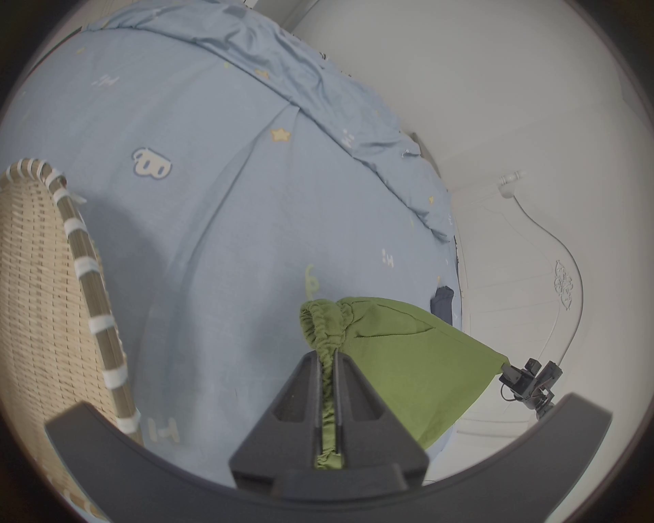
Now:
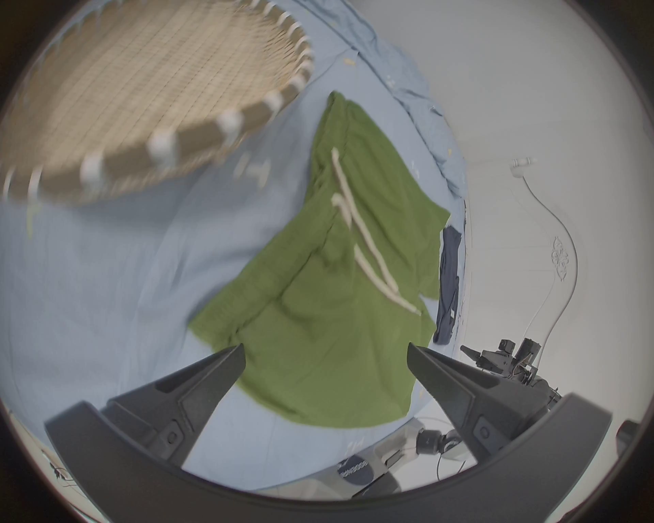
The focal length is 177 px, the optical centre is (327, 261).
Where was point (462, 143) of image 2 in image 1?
[443, 165]
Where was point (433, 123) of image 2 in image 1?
[409, 174]
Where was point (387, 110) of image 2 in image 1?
[342, 191]
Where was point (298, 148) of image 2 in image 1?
[195, 377]
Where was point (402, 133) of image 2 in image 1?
[367, 214]
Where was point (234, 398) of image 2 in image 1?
out of view
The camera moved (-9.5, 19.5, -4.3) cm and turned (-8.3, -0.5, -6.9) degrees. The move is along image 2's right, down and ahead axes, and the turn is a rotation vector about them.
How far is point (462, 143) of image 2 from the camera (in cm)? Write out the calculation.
Same point in image 1: (443, 165)
Lens distortion: too large to triangulate
Depth by eye ≈ 118.5 cm
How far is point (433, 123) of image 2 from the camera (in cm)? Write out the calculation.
Same point in image 1: (409, 174)
Lens distortion: too large to triangulate
Depth by eye ≈ 46.5 cm
